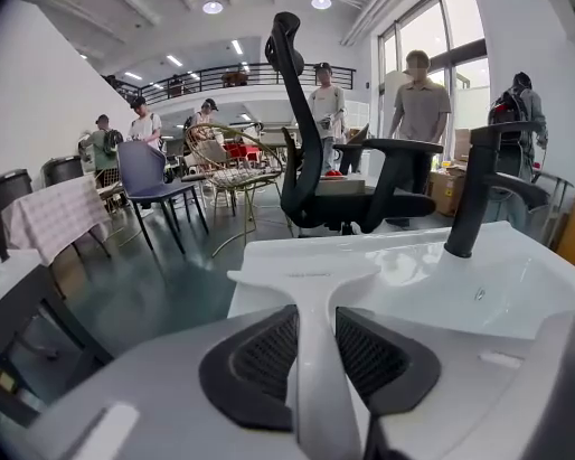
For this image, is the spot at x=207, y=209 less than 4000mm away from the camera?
yep
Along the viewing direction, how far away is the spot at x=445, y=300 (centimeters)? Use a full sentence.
The depth of the spot at x=445, y=300 is 12.1cm.
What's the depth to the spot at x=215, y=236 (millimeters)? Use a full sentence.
The camera is separated from the spot at x=215, y=236 by 1367mm.
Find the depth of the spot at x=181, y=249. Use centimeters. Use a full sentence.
The z-distance from the camera to the spot at x=181, y=249 is 112.6cm.
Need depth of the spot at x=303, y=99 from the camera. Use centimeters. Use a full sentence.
From where the picture was taken, the spot at x=303, y=99 is about 41.5cm away.
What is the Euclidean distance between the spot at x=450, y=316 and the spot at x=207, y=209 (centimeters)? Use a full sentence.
The distance from the spot at x=450, y=316 to the spot at x=207, y=209 is 224.4cm.
